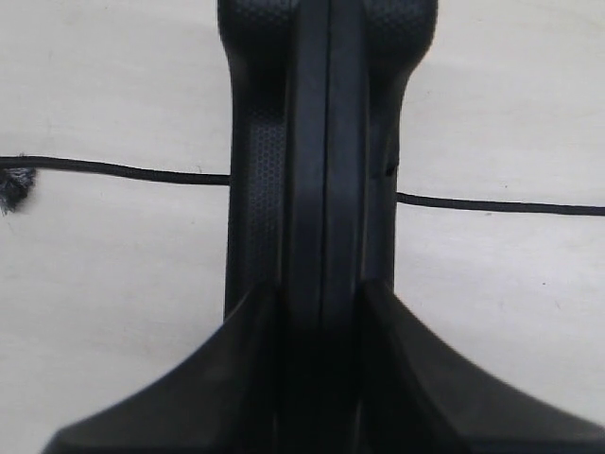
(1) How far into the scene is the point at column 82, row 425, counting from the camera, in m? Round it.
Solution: 0.06 meters, roughly.
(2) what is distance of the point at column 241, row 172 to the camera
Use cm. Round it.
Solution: It's roughly 15 centimeters from the lens.
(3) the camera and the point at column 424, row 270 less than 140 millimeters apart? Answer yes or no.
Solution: No.
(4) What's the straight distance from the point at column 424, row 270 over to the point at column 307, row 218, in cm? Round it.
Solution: approx 24 centimeters
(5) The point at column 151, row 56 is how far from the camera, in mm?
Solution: The point at column 151, row 56 sits about 344 millimeters away.
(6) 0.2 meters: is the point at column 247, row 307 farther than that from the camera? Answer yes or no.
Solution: No.
